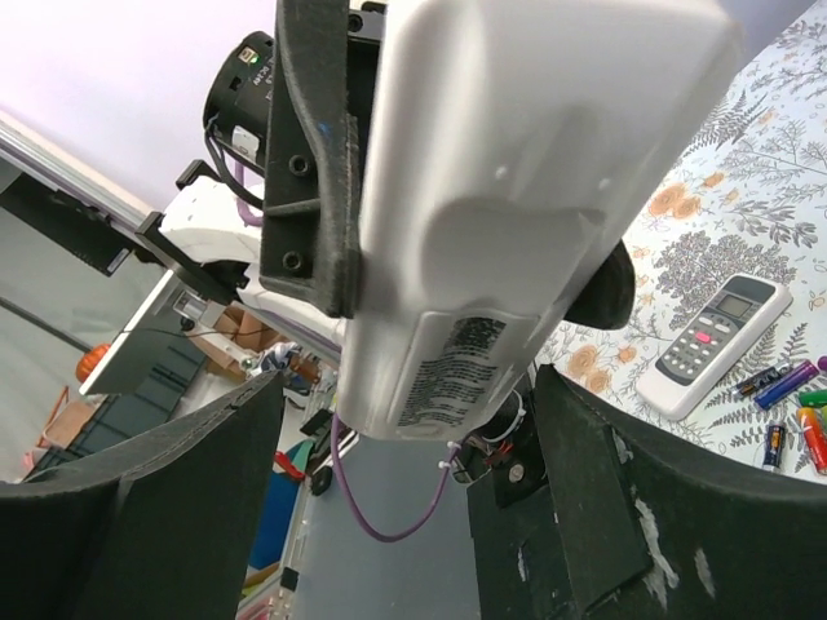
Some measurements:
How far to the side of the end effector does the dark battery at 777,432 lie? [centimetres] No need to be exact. Right by 24 cm.
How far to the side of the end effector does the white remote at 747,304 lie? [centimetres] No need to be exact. Right by 26 cm.
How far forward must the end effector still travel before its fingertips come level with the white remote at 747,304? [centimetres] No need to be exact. 18 cm.
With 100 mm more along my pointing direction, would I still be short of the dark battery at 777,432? Nope.
